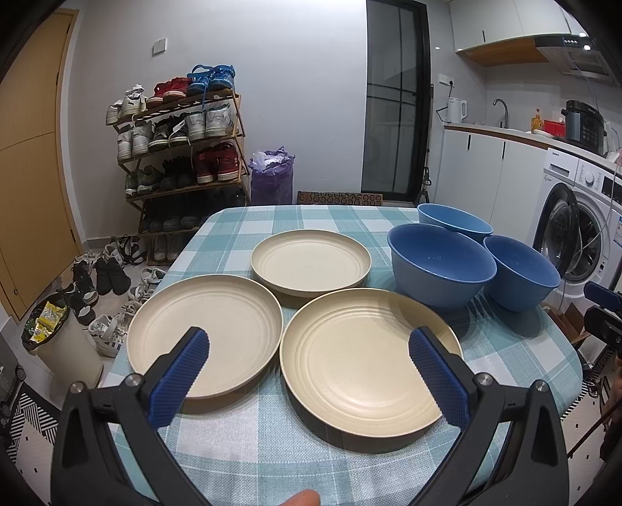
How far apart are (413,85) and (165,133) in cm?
190.1

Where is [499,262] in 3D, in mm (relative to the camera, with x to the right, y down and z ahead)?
(271, 6, 261)

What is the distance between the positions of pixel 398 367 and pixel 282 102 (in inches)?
48.72

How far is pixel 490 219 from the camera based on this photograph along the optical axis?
127.9 centimetres

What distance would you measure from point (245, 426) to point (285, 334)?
0.103 m

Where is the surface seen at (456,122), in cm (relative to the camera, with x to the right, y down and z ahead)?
(123.8, -114.9, 149.1)

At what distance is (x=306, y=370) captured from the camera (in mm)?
220

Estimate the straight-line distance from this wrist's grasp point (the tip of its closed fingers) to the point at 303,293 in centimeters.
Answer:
17.4

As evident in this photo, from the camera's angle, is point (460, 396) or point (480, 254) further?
point (480, 254)

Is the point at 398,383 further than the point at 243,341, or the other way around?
the point at 243,341

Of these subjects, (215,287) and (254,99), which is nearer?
(215,287)

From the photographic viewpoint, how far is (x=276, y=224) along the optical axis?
562mm

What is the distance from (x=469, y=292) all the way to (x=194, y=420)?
0.322 metres

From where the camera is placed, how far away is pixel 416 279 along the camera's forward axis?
26.0cm

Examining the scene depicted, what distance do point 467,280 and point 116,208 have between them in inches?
73.92

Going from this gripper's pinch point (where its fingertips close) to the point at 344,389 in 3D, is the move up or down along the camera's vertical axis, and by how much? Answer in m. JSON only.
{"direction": "down", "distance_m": 0.091}

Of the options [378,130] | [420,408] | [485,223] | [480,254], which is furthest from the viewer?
[378,130]

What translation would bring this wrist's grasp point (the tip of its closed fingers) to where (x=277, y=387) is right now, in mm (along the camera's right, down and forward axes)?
(-31, 92, 80)

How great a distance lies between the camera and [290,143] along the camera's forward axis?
1146 millimetres

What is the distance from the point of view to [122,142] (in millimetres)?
768

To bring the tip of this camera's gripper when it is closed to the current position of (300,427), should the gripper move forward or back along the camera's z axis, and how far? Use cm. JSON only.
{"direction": "forward", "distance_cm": 4.2}

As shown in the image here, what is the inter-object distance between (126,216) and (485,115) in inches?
126.00

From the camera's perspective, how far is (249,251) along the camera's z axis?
442 mm

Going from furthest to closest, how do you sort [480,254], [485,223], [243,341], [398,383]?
[485,223] > [480,254] > [243,341] > [398,383]

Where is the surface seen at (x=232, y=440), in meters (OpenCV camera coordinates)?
(-0.067, 0.158, 0.155)

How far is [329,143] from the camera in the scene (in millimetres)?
1162

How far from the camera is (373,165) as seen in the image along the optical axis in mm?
1869
